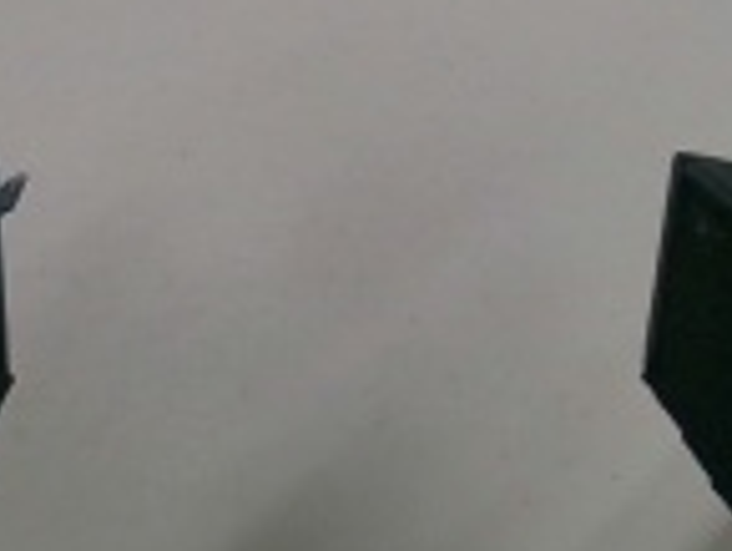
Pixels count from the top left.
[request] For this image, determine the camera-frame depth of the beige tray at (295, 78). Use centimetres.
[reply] 17.2 centimetres
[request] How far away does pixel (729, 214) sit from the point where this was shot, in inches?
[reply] 3.7 inches
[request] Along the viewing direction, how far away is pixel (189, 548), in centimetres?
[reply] 13.9 centimetres
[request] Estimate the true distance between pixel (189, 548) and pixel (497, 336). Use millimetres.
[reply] 50 millimetres
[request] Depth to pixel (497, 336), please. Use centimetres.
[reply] 15.5 centimetres
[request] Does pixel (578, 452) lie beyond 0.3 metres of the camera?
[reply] no
